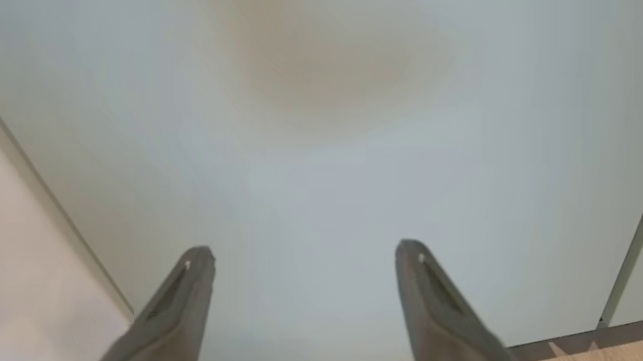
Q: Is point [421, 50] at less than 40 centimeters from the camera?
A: Yes.
